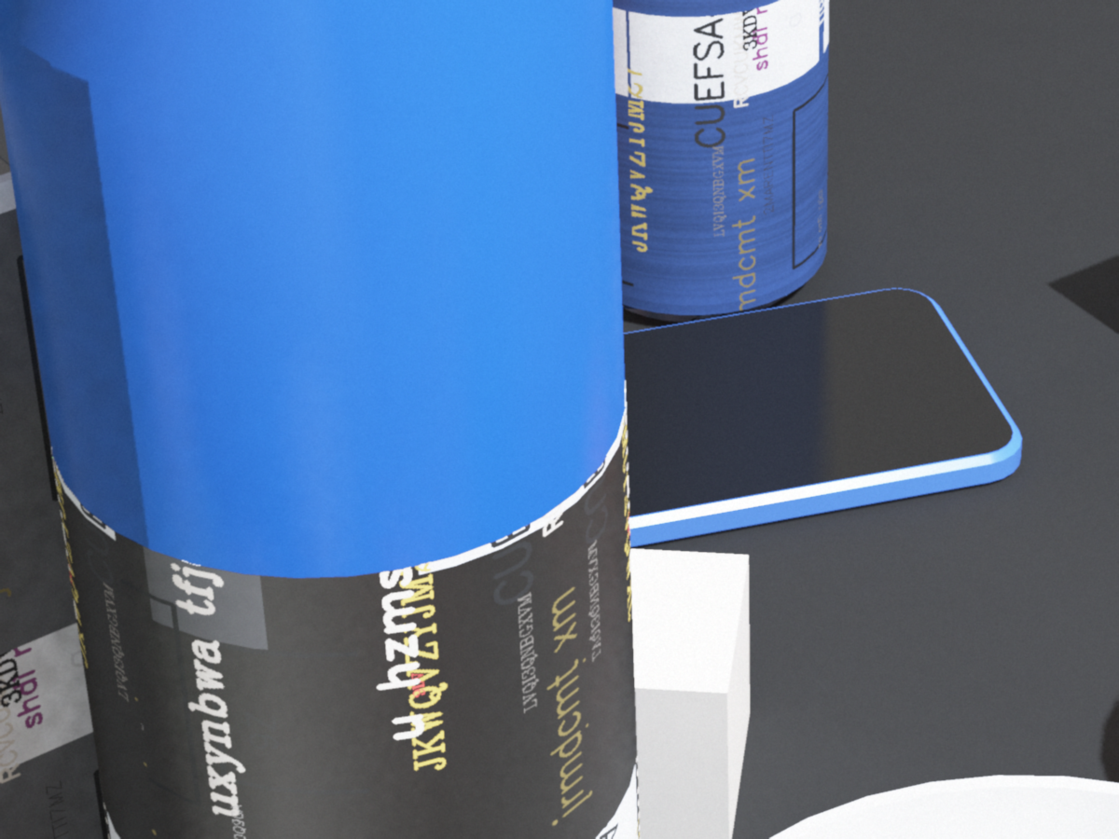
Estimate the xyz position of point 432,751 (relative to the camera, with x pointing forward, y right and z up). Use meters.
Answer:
(0.509, -0.019, -0.049)

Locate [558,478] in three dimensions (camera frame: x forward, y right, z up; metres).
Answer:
(0.498, 0.000, -0.009)

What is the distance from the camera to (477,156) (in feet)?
1.503

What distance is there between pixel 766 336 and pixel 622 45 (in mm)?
78

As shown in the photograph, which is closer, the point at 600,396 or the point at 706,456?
the point at 600,396

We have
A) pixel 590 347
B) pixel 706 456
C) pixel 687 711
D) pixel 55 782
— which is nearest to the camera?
pixel 590 347

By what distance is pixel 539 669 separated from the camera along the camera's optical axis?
20.17 inches

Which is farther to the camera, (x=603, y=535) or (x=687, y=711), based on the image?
(x=687, y=711)

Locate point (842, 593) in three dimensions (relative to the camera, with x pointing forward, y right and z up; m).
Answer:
(0.734, 0.061, -0.037)

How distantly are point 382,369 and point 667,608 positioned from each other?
0.678 feet

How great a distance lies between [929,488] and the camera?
0.760 meters

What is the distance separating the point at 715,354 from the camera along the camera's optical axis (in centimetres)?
79.7

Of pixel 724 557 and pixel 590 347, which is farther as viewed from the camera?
pixel 724 557

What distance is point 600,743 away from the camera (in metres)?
0.534

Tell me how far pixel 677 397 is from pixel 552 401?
295 mm

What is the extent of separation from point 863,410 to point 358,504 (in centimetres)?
31.1

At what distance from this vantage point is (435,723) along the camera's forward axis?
1.661 feet

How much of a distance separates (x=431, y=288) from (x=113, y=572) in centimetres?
7.5

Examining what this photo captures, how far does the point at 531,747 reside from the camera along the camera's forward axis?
519 mm

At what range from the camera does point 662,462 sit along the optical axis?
2.501ft

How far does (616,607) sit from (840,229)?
343 mm

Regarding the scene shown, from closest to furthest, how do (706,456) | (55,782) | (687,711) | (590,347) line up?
(590,347)
(55,782)
(687,711)
(706,456)

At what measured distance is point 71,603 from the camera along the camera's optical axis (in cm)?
55.3
